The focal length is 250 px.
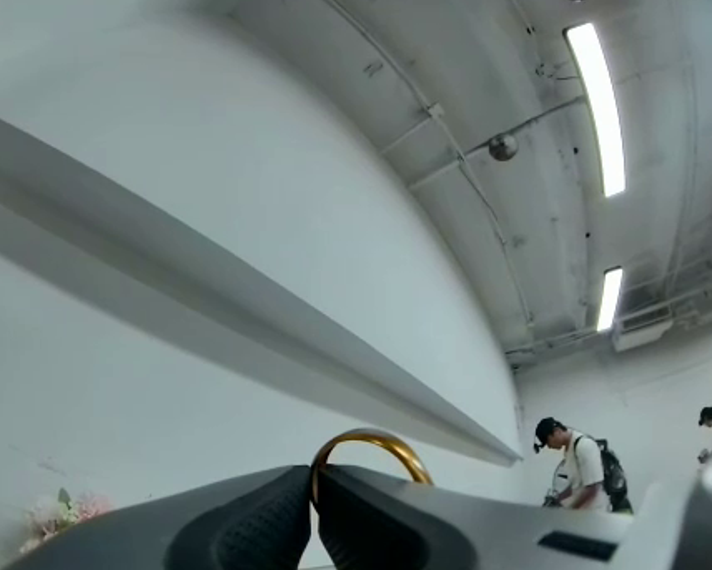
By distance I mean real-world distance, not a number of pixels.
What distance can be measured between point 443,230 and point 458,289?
2.071 ft

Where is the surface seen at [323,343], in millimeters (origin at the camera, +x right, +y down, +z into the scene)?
(-89, 162, 683)

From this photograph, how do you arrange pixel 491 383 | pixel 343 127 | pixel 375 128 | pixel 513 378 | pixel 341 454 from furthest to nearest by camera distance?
pixel 513 378 > pixel 491 383 > pixel 375 128 > pixel 343 127 > pixel 341 454

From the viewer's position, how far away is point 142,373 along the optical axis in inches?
13.20

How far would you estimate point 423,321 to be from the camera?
111.4cm

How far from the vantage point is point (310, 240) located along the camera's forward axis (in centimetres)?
66.5

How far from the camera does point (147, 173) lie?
0.354 m

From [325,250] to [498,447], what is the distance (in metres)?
2.668

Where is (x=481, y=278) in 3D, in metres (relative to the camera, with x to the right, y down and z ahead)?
(1.430, -0.108, 2.826)

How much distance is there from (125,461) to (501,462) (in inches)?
138.41

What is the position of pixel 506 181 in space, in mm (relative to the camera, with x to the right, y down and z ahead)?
(1406, -986, 2226)

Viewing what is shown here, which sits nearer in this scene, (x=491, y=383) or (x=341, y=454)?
(x=341, y=454)

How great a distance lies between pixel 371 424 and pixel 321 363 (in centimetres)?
31.4

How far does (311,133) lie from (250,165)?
567 mm

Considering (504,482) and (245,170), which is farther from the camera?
(504,482)

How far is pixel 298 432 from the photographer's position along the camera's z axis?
554 mm

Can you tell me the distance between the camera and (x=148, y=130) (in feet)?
1.277

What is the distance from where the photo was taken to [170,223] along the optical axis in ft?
1.234

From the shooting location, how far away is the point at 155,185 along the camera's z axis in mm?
359

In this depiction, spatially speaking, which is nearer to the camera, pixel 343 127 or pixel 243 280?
pixel 243 280

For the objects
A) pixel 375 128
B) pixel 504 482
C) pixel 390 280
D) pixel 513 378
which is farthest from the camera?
pixel 513 378

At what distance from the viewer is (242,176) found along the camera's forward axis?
556 mm

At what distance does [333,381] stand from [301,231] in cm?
45.7
